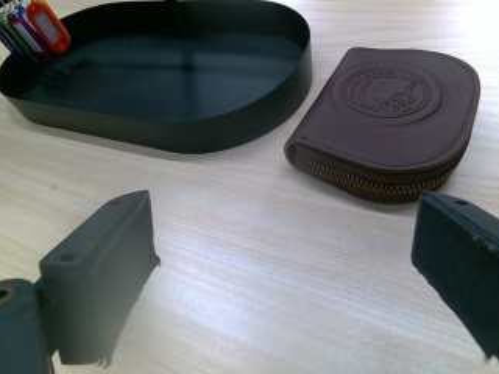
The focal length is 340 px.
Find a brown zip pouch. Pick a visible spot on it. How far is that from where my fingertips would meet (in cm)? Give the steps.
Where the fingertips would meet: at (280, 206), depth: about 11.2 cm
Brown zip pouch: at (390, 120), depth: about 17.7 cm
Forward = object depth - fingertip depth = 17.7 - 11.2 = 6.5 cm
Right of the fingertips: about 6.3 cm
Down from the fingertips: about -4.1 cm
Total distance = sqrt(forward^2 + right^2 + down^2) = sqrt(6.5^2 + 6.3^2 + (-4.1)^2) = 9.9 cm
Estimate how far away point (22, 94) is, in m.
0.328
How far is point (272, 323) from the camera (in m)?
0.152
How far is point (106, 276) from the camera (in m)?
0.070
